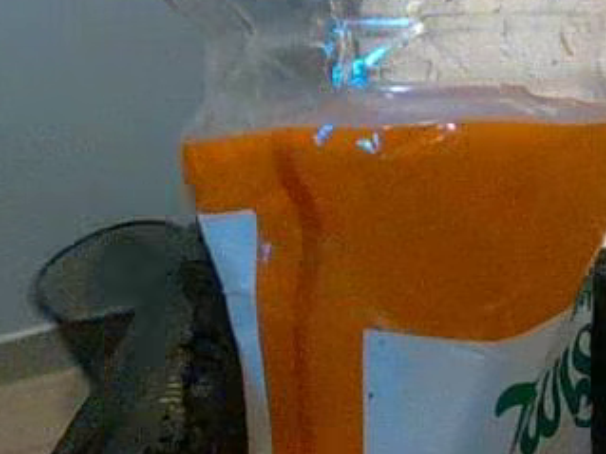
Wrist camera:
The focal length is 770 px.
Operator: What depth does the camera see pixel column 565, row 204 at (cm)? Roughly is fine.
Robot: Depth: 6 centimeters.
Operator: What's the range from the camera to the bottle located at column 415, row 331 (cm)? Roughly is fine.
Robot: I'd estimate 6 centimeters.
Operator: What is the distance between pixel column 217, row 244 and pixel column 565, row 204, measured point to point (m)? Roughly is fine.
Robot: Best guess: 0.03 meters.
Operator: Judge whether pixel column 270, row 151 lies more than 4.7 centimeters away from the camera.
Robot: Yes.
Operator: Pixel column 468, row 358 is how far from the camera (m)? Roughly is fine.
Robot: Around 0.06 meters.
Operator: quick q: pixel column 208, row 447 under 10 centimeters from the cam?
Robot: Yes.
